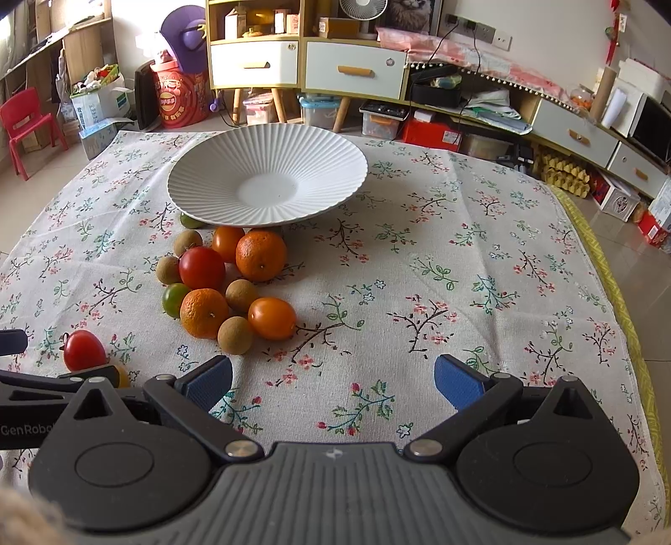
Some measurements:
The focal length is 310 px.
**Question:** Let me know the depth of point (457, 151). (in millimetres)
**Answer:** 1106 millimetres

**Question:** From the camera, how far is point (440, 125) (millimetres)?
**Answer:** 1041 millimetres

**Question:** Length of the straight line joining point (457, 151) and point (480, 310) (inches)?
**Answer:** 43.3 inches

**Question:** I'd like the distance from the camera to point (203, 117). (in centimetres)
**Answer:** 121.9 centimetres

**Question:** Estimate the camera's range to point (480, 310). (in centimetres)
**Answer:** 23.9 centimetres

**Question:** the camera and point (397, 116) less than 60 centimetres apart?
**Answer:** no

